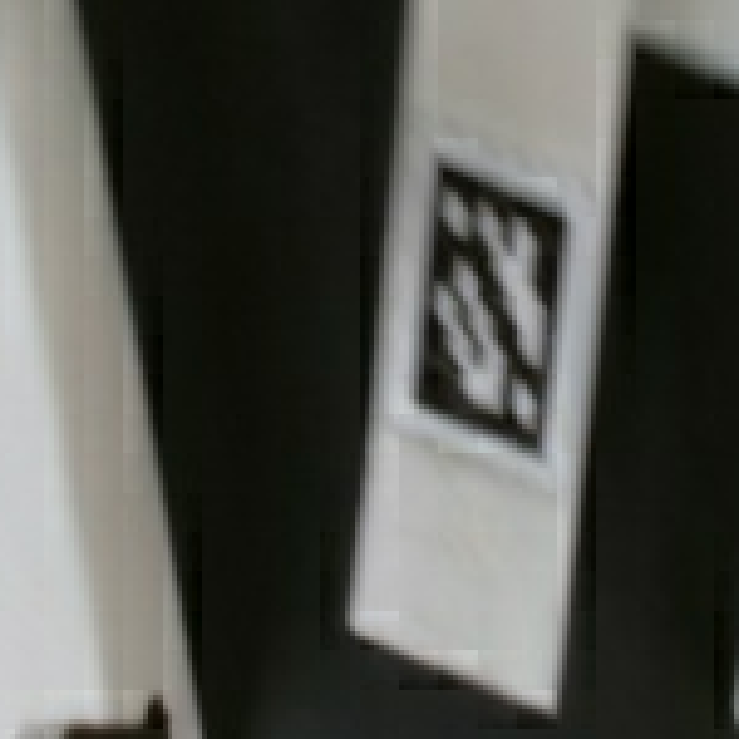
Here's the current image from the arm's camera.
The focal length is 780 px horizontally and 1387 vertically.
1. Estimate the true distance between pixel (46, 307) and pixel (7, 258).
0.3 inches.
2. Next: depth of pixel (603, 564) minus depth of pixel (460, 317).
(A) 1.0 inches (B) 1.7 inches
A
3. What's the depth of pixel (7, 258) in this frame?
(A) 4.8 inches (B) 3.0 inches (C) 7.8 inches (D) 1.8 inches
A
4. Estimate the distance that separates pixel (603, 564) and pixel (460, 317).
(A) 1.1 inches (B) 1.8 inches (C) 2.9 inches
B
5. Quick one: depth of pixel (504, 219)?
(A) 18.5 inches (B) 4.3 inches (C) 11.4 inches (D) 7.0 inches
B
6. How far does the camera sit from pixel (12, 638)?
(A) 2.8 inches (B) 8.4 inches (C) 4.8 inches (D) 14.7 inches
C
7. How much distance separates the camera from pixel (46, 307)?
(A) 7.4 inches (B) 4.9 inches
B
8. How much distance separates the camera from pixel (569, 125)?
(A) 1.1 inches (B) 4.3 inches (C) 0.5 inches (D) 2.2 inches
B
